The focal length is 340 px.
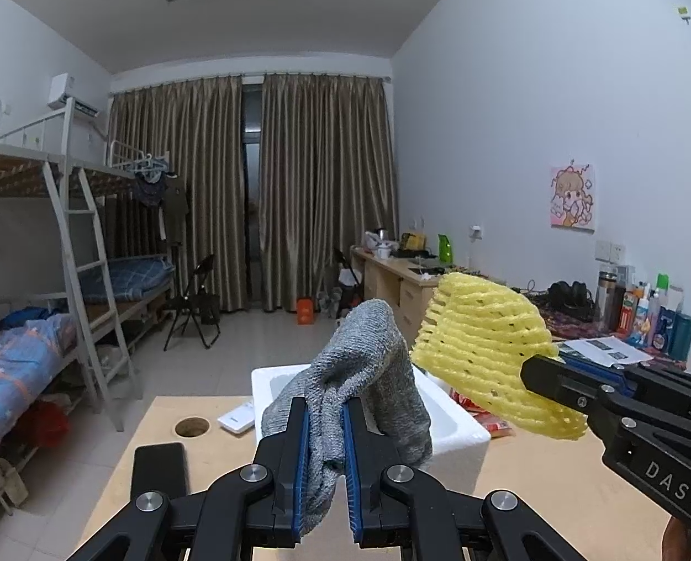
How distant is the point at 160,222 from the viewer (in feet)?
9.755

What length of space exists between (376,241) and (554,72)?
7.040 feet

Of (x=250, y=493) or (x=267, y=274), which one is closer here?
(x=250, y=493)

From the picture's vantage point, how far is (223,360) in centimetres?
246.0

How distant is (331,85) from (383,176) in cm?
124.9

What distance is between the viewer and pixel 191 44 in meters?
2.839

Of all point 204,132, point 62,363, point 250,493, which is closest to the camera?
point 250,493

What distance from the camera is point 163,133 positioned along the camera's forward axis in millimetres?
3222

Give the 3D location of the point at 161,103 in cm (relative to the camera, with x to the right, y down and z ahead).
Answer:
(-207.8, -214.0, 315.2)

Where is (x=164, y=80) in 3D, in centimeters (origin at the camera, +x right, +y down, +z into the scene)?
(-206.8, -246.3, 312.6)

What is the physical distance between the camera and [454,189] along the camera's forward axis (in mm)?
2503

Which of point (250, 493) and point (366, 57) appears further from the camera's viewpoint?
point (366, 57)

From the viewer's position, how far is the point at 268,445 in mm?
90

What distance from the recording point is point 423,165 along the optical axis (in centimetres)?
304.3

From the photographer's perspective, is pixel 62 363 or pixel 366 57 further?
pixel 366 57

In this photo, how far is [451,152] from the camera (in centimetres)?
251.9

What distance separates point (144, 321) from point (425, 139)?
3.110m

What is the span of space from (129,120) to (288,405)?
4.377 meters

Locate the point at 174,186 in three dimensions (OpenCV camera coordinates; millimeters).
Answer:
(-1726, -1005, 3088)

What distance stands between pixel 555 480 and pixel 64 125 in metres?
2.327

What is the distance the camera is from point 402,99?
3399mm

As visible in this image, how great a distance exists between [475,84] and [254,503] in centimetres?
262.2

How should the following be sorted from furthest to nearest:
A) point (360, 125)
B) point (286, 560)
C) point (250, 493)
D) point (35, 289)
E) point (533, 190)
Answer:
point (360, 125), point (35, 289), point (533, 190), point (286, 560), point (250, 493)
